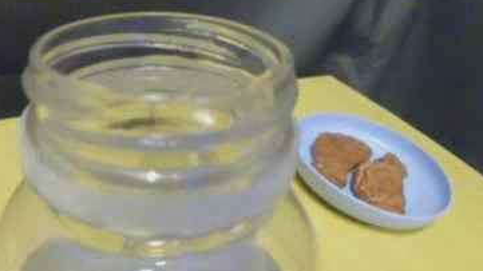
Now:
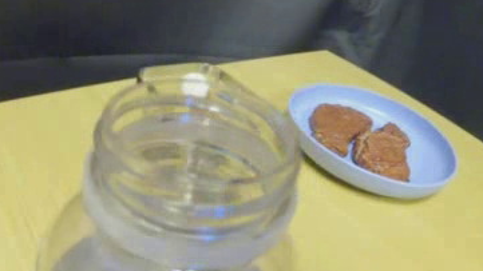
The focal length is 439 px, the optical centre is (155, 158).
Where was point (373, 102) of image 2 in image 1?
[375, 132]
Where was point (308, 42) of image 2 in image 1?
[313, 66]
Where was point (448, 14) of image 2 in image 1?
[452, 40]
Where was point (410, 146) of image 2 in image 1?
[407, 177]
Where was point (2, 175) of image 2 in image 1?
[9, 194]
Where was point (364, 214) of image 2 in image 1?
[361, 245]
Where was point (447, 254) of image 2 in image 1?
out of view
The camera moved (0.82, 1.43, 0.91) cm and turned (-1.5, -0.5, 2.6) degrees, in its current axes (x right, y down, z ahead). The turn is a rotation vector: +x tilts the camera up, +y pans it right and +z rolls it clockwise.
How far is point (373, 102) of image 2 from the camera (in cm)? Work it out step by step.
In image 1: (375, 132)
Lens distortion: too large to triangulate
Depth by eye: about 48.9 cm
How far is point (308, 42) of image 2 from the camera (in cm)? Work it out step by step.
In image 1: (313, 66)
Lens distortion: too large to triangulate
Depth by eye: about 76.4 cm
